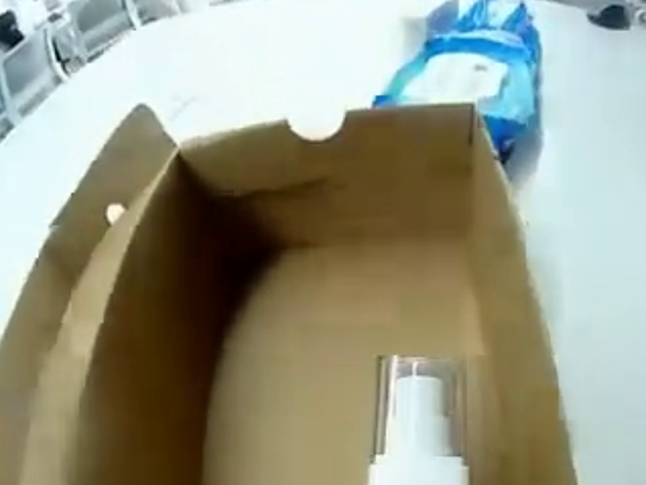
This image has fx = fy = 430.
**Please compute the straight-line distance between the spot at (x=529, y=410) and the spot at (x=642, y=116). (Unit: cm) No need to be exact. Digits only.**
37

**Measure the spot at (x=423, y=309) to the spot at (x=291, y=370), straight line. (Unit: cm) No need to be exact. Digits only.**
8

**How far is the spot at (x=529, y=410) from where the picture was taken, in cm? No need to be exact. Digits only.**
12

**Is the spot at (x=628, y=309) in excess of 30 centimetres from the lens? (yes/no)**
No.

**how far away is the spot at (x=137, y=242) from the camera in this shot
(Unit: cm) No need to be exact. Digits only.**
18

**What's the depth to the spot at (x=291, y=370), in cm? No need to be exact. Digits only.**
22

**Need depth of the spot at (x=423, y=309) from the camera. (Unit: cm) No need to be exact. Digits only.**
22

